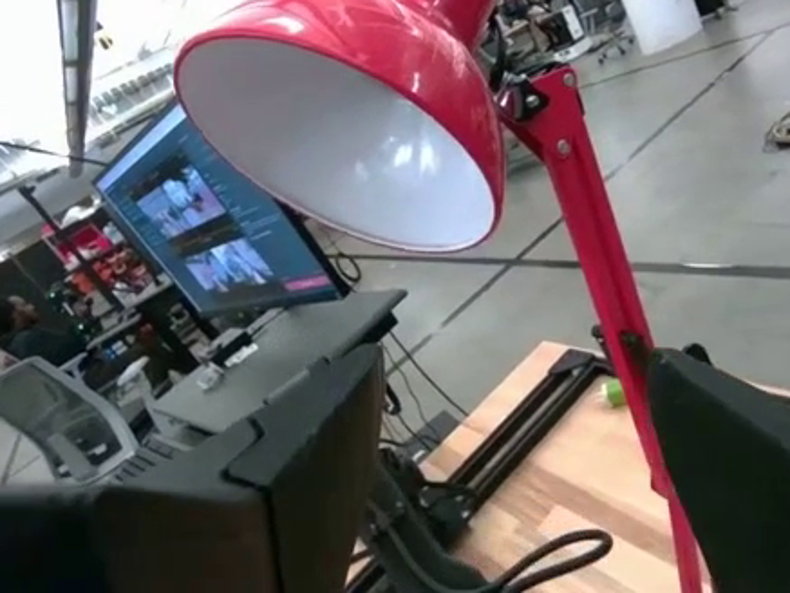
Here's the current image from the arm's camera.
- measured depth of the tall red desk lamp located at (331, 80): 236mm.
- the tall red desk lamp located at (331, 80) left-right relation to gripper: Left.
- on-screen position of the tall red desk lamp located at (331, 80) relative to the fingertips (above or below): Above.
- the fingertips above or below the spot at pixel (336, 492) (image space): Above.
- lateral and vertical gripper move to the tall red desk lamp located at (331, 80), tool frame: 64mm left, 45mm up.
